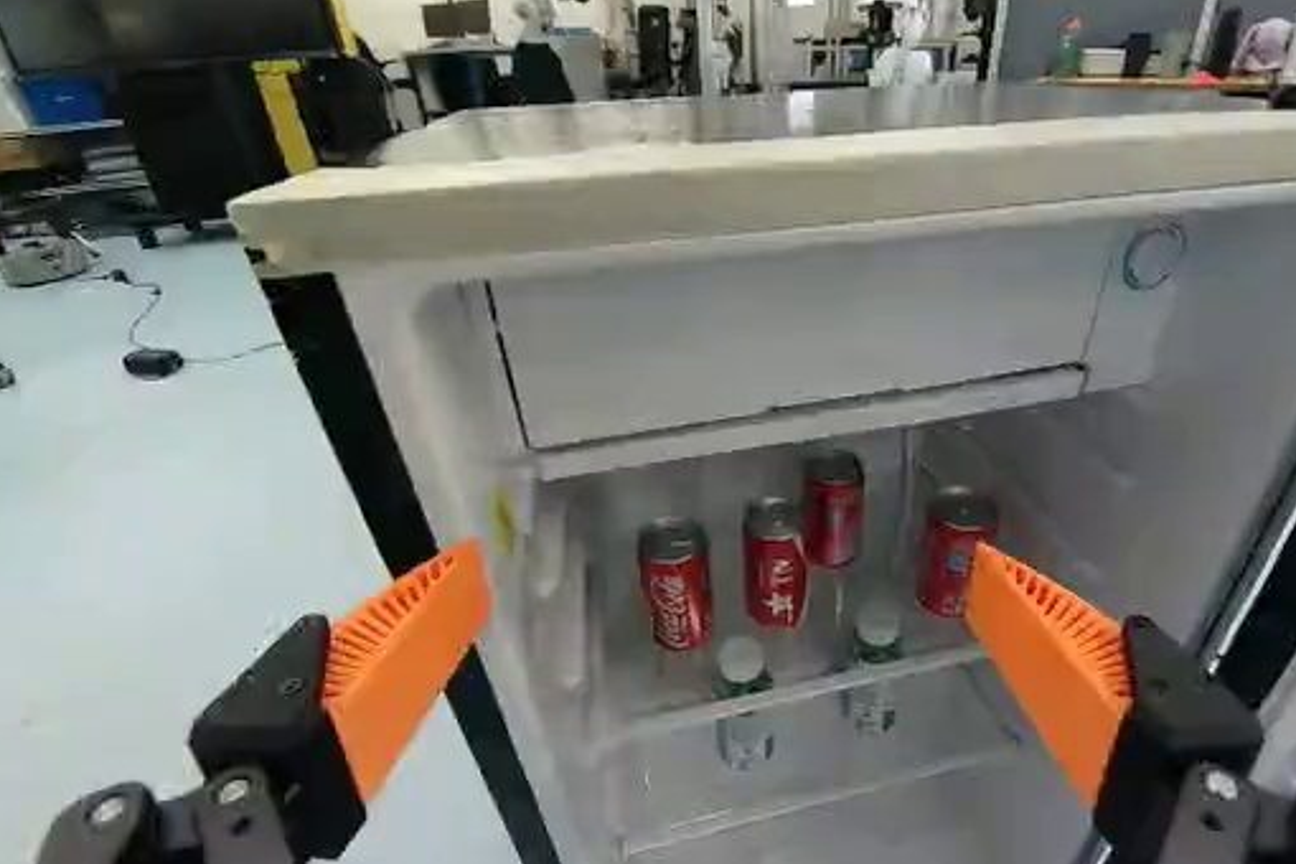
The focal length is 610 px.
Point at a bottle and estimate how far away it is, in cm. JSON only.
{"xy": [743, 672], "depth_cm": 53.9}
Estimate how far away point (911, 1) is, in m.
2.350
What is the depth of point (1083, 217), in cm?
22.3
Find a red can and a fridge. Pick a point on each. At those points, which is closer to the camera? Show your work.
Red can: pixel (776, 565), depth ≈ 49.2 cm
Fridge: pixel (1200, 331), depth ≈ 34.9 cm
Comparison: 34.9 < 49.2
Answer: fridge
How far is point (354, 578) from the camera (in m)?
1.128
